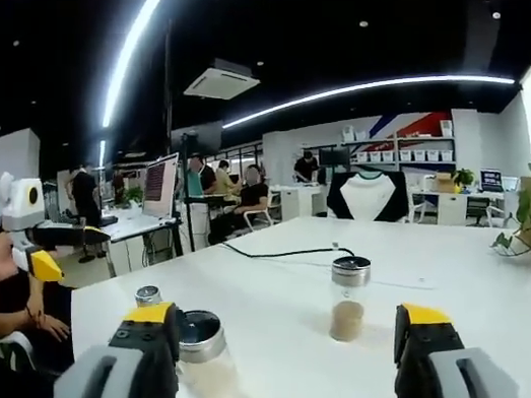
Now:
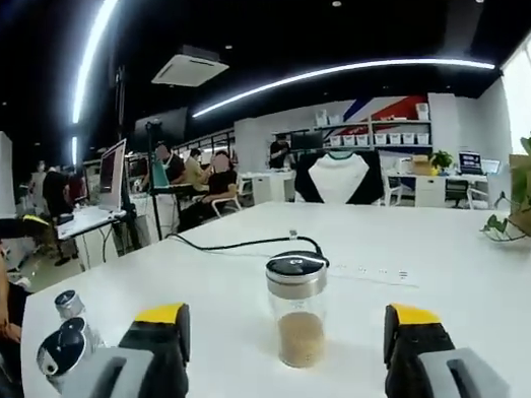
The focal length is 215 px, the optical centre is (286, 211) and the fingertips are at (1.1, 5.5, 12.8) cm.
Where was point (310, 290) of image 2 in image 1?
[359, 281]
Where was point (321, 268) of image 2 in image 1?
[368, 265]
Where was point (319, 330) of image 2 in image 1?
[361, 312]
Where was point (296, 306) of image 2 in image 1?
[345, 296]
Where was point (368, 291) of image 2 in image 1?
[389, 293]
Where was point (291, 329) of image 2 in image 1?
[344, 310]
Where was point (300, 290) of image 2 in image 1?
[353, 280]
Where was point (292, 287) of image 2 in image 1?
[348, 278]
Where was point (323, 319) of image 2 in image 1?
[364, 304]
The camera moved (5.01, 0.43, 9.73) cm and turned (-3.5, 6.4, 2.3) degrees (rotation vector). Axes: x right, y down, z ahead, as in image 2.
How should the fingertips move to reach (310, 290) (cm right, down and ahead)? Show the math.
Same point in image 1: (359, 281)
Lens distortion: too large to triangulate
Depth by eye ≈ 16.7 cm
Right of the camera ≈ 2.0 cm
Down from the camera ≈ 6.5 cm
From the fingertips = (right, down, depth) − fingertips = (2.0, 6.5, 16.7) − (1.1, 5.5, 12.8) = (0.9, 1.0, 3.9) cm
Between the fingers? no
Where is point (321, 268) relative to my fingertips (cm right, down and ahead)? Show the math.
Same point in image 1: (368, 265)
Lens distortion: too large to triangulate
Depth by eye ≈ 17.1 cm
Right of the camera ≈ 2.9 cm
Down from the camera ≈ 4.7 cm
From the fingertips = (right, down, depth) − fingertips = (2.9, 4.7, 17.1) − (1.1, 5.5, 12.8) = (1.8, -0.8, 4.3) cm
Between the fingers? no
